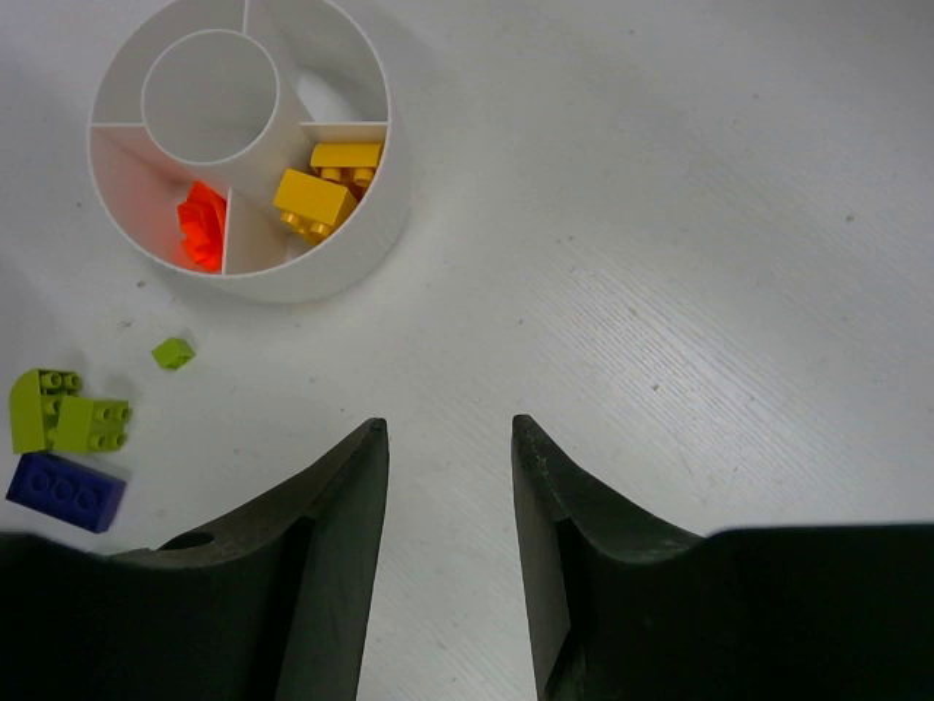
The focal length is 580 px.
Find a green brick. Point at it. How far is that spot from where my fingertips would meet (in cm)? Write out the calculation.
Where the fingertips would meet: pixel (449, 428), depth ≈ 14.9 cm
Green brick: pixel (37, 395), depth ≈ 32.2 cm
Forward = object depth - fingertip depth = 32.2 - 14.9 = 17.3 cm
Right of the fingertips ≈ -24.0 cm
Down from the fingertips ≈ 0.4 cm
Total distance = √(forward² + right² + down²) = √(17.3² + (-24.0)² + 0.4²) = 29.6 cm
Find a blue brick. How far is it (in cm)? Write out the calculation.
Location: (50, 485)
Edges: (56, 517), (76, 463)
Apparent size = √((76 - 56)² + (517 - 463)²) = 58 px
Physical size ≈ 3.3 cm
Depth = focal length · physical size / apparent size = 580 · 3.3 / 58 = 33.0 cm
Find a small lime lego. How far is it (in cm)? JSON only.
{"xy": [172, 351], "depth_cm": 33.6}
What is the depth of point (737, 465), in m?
0.321
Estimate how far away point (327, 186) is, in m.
0.259
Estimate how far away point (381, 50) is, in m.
0.361
